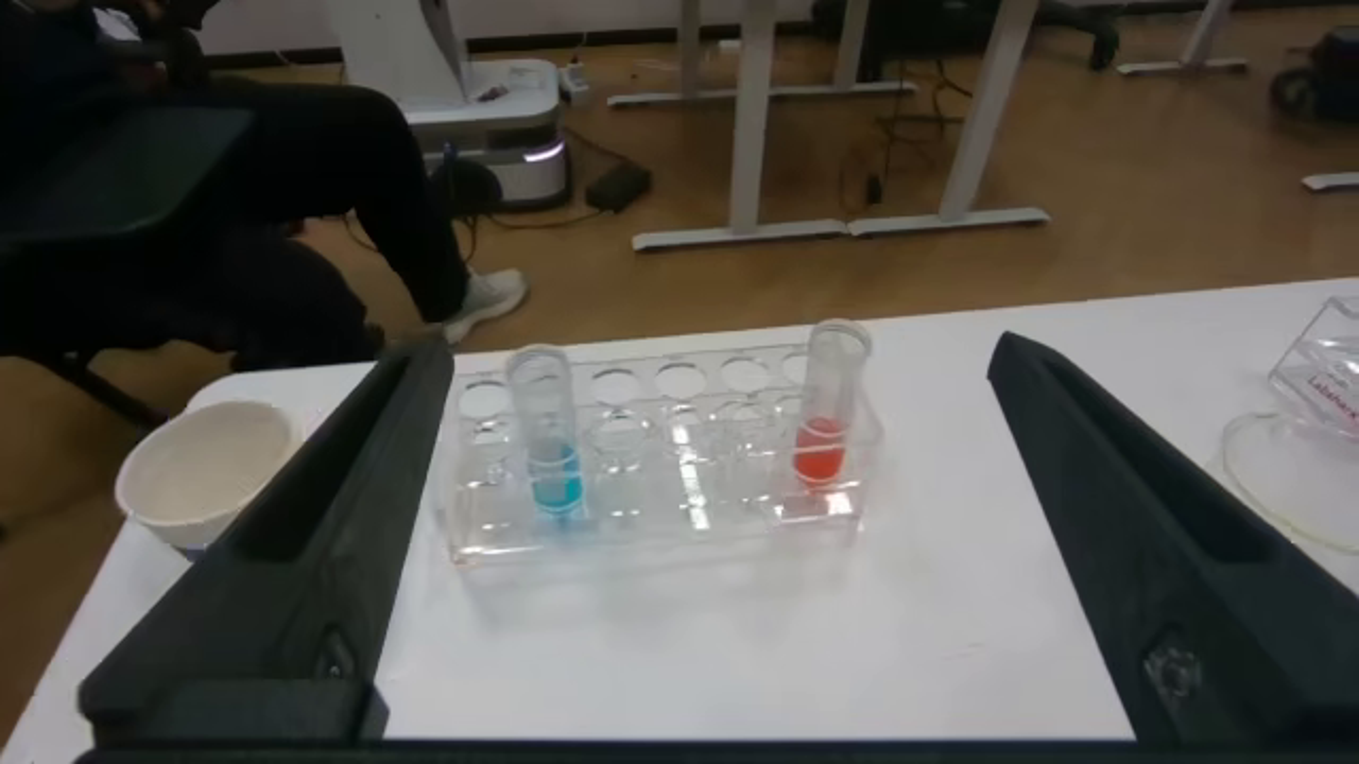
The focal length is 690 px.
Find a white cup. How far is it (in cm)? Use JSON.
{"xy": [202, 467], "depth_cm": 33.0}
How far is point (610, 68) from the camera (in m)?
2.84
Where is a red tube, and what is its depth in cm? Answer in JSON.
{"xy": [827, 414], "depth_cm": 35.3}
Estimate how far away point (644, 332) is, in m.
1.62
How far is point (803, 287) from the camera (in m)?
1.74
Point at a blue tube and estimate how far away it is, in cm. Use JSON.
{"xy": [548, 433], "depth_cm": 33.4}
